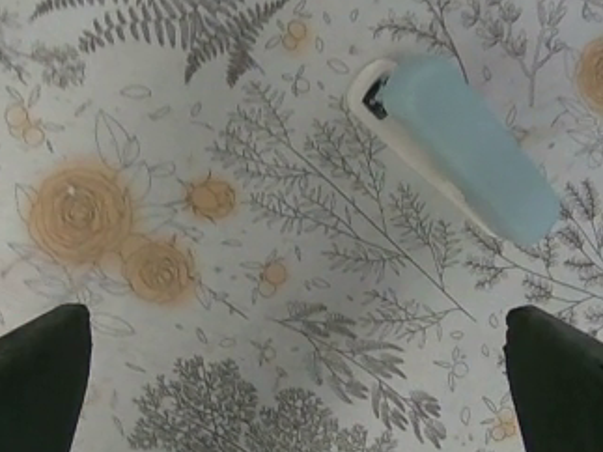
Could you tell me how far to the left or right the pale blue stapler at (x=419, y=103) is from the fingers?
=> Right 4.8 cm
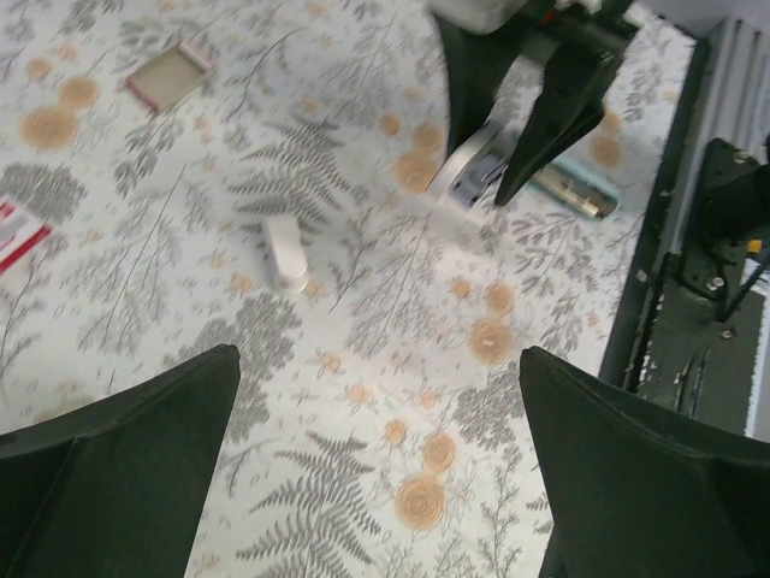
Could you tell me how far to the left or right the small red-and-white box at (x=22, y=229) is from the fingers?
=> Left 26.8 cm
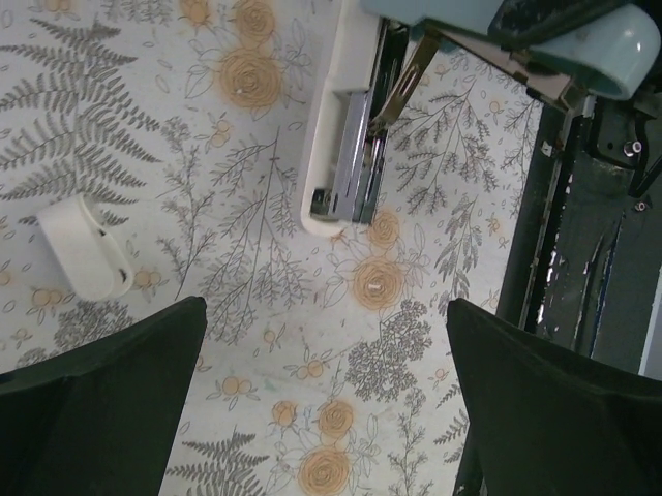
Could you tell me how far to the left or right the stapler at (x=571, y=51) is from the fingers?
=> Right 6.5 cm
